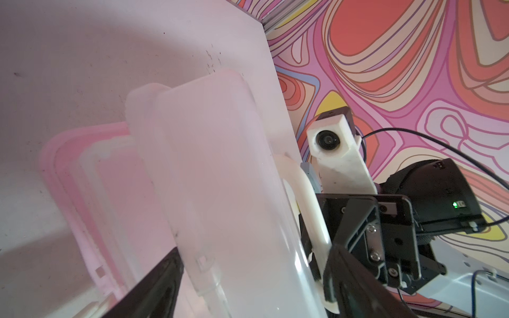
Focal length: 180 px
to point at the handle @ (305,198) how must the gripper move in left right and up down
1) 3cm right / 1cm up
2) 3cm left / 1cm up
1
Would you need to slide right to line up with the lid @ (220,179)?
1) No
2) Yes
1
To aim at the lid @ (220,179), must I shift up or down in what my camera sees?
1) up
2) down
1
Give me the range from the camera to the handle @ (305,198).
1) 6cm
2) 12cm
2
